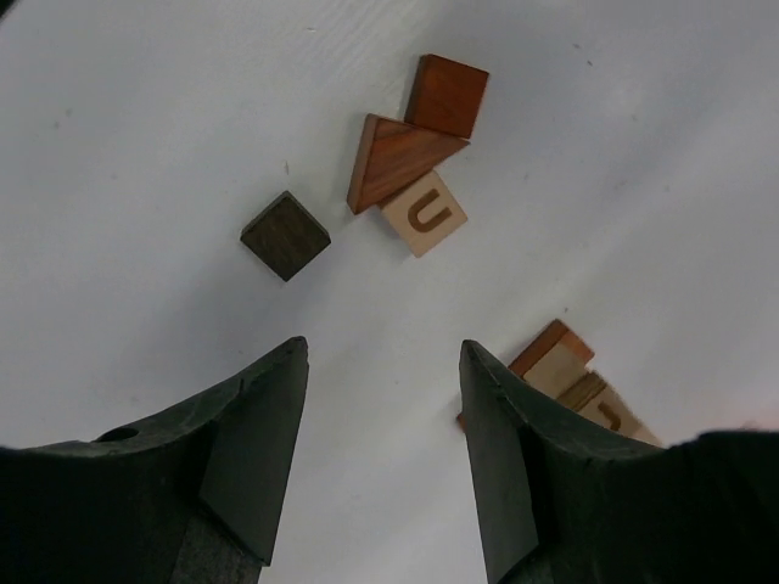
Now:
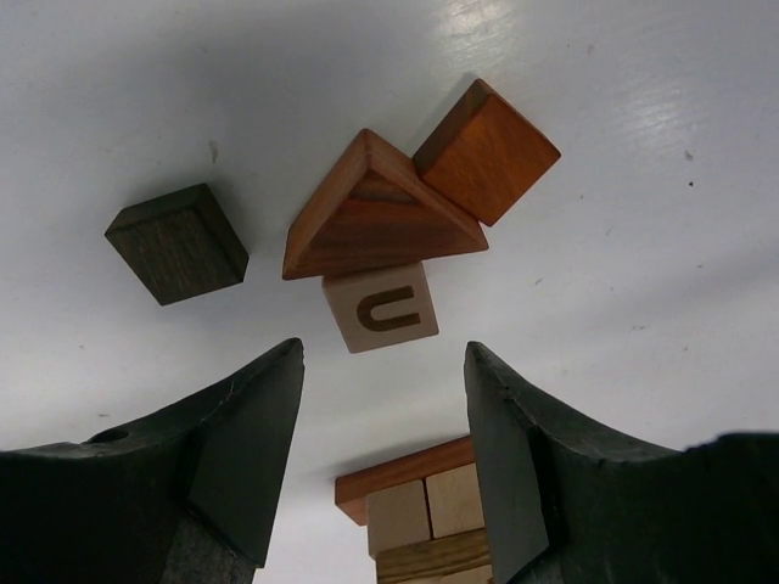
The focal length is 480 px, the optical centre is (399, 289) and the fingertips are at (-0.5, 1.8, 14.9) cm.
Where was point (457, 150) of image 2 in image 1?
[426, 97]
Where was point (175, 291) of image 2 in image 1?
[292, 266]
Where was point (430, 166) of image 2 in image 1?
[414, 113]
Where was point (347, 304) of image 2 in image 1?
[401, 218]
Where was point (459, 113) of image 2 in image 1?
[418, 76]
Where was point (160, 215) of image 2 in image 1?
[269, 212]
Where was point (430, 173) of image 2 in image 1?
[416, 117]
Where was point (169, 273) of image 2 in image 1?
[285, 253]
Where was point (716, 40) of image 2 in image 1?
out of view
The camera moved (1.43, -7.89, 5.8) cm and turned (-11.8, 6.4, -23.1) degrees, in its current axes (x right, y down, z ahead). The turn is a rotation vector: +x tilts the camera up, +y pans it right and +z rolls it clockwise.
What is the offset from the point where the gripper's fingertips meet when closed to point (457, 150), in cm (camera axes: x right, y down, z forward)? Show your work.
Same point in image 1: (426, 97)
Lens distortion: small
With the camera's turn undone = (426, 97) rotated by (11.8, -6.4, 23.1) degrees = (475, -6)
Disparity in y = -6 - 150 = -156 px
Pixels from centre = -6 - 289 = -295 px
Depth = (focal length * move down - pixels from centre * move ahead) / disparity = (480 * (-7.89) - (-295) * 5.8) / (-156) = (-3787.2 - (-1711)) / (-156) = -2076.2 / (-156) = 13.3 cm
Right of the camera = (x - centre x) * depth / focal length = (457 - 399) * 13.3 / 480 = 1.6 cm
Down from the camera = (y - centre y) * depth / focal length = (150 - 289) * 13.3 / 480 = -3.9 cm
From the fingertips = (right, down, depth) - fingertips = (1.6, -3.9, 13.3) - (-0.5, 1.8, 14.9) = (2.1, -5.7, -1.6) cm
Between the fingers? no
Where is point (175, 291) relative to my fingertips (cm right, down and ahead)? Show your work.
Same point in image 1: (292, 266)
Lens distortion: small
With the camera's turn undone = (292, 266) rotated by (11.8, -6.4, 23.1) degrees = (269, 110)
Disparity in y = 110 - 291 = -181 px
Pixels from centre = 110 - 289 = -179 px
Depth = (focal length * move down - pixels from centre * move ahead) / disparity = (480 * (-7.89) - (-179) * 5.8) / (-181) = (-3787.2 - (-1038.2)) / (-181) = -2749 / (-181) = 15.2 cm
Right of the camera = (x - centre x) * depth / focal length = (175 - 399) * 15.2 / 480 = -7.1 cm
Down from the camera = (y - centre y) * depth / focal length = (291 - 289) * 15.2 / 480 = 0.1 cm
From the fingertips = (right, down, depth) - fingertips = (-7.1, 0.1, 15.2) - (-0.5, 1.8, 14.9) = (-6.6, -1.7, 0.3) cm
Between the fingers? no
